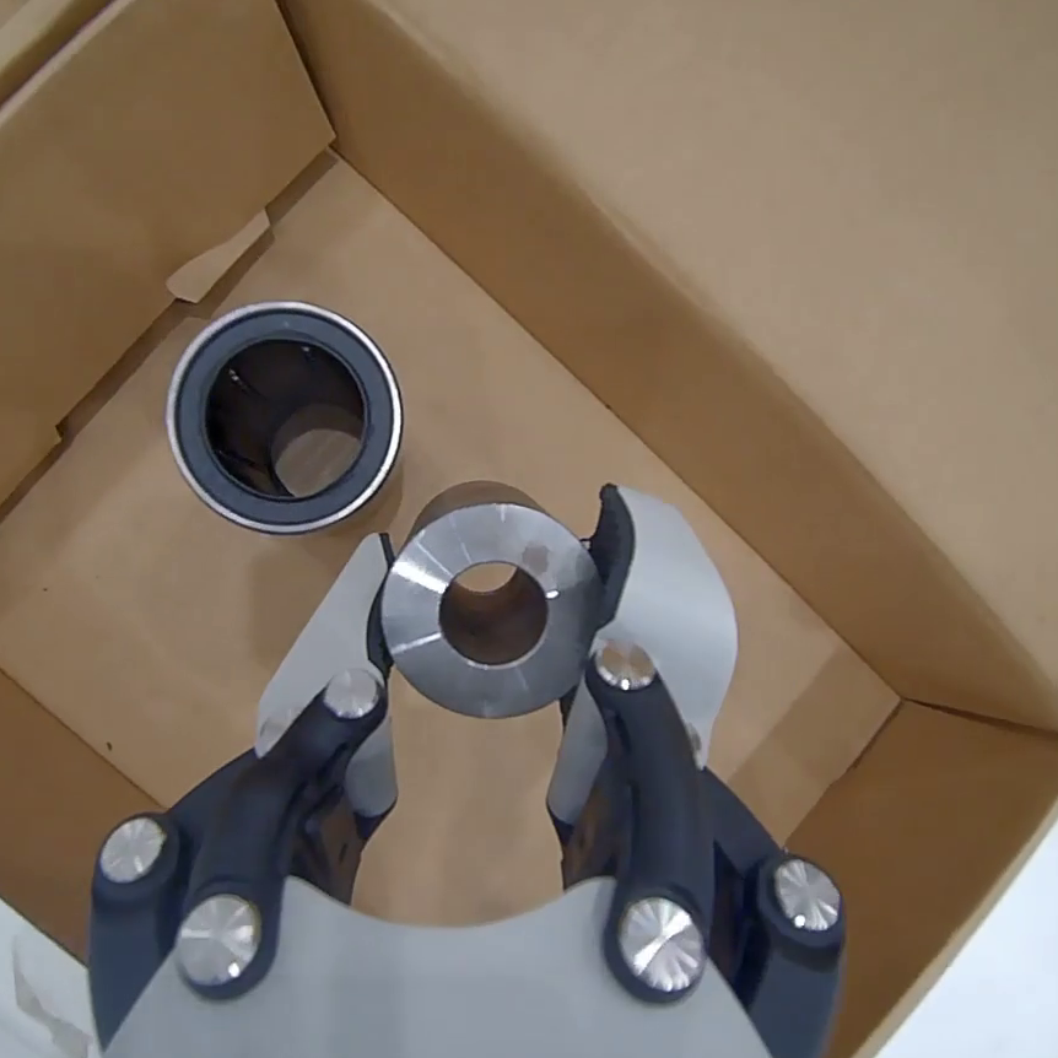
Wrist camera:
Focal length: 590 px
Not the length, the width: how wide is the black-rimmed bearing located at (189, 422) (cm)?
Maybe 5.0 cm.

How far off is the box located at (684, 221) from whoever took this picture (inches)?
That's 5.2 in.

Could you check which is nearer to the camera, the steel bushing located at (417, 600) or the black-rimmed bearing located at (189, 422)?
Pretty sure it's the steel bushing.

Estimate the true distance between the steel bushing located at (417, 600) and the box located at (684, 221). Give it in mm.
Just about 105 mm.

